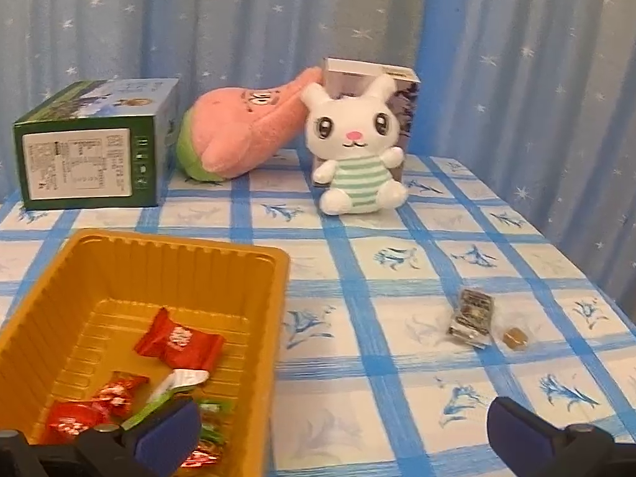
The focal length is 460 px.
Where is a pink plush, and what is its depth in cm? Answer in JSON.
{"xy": [234, 127], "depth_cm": 60.3}
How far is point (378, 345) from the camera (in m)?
0.434
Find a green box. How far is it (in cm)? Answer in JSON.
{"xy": [96, 144], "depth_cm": 50.8}
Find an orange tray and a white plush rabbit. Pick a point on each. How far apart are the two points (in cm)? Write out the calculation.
Orange tray: at (76, 329), depth: about 37.2 cm
White plush rabbit: at (355, 133), depth: about 57.1 cm
Difference across the image: about 35.2 cm
Depth difference = 57.1 - 37.2 = 19.9 cm
Straight-line distance = sqrt(difference across the image^2 + depth difference^2) = sqrt(35.2^2 + 19.9^2) = 40.4 cm
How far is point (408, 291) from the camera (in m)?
0.506
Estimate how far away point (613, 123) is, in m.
0.803
